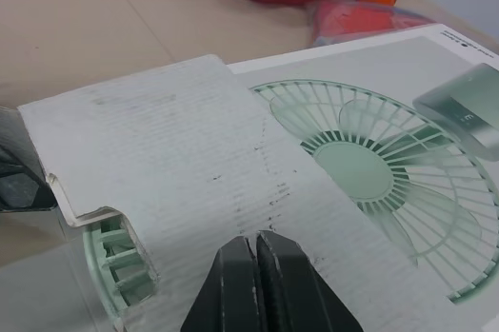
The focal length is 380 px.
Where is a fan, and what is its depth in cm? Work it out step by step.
Location: (407, 172)
Endpoints: (315, 80), (498, 263)
Span in the image = sqrt((498 - 315)^2 + (263 - 80)^2) = 259 px
Physical span ≈ 10.3 cm
Distance = focal length * physical span / span in the image = 380 * 10.3 / 259 = 15.1 cm
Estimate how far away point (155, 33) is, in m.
0.349
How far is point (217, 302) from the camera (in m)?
0.073
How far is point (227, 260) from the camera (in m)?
0.088
